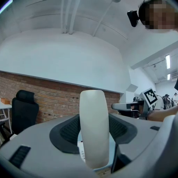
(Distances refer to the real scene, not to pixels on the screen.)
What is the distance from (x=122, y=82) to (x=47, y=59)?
67.08 inches

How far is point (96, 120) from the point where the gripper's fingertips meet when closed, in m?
0.032

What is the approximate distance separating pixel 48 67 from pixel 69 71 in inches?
14.69

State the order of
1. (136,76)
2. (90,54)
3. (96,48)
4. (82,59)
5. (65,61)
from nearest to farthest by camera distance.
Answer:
(65,61)
(82,59)
(90,54)
(96,48)
(136,76)

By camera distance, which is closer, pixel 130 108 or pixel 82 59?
pixel 130 108

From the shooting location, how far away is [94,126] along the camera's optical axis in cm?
7.4

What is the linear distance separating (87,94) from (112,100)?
4.061 ft

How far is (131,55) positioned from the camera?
1.071 metres

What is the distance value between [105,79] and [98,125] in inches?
41.04

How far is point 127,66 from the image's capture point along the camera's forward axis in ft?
3.685

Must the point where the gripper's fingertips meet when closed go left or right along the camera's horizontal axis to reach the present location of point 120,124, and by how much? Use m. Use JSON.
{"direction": "right", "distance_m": 0.022}

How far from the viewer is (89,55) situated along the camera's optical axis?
40.52 inches

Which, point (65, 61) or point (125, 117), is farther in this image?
point (65, 61)

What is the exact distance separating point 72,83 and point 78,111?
0.516 metres

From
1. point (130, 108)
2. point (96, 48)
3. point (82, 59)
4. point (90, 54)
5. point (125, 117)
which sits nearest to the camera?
point (125, 117)

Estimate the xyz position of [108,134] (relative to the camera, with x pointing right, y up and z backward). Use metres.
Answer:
(0.034, -0.083, -0.072)

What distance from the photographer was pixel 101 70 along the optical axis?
1.041m

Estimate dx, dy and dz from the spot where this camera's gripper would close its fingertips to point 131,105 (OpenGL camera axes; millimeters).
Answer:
(143, -11, -46)

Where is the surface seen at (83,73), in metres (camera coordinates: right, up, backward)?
(-0.098, 0.276, -0.916)

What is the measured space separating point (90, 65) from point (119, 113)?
0.980 m

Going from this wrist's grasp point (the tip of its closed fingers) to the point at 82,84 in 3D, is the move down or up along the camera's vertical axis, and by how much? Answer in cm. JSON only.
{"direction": "up", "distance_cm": 12.0}

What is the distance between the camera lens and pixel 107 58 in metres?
1.171

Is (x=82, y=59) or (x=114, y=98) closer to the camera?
(x=82, y=59)

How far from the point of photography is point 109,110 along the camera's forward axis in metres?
1.095

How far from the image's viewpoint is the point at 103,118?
78 millimetres

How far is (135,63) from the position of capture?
0.973 m

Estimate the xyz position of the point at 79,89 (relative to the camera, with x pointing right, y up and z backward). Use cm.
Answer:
(-18.1, -1.0, -98.6)
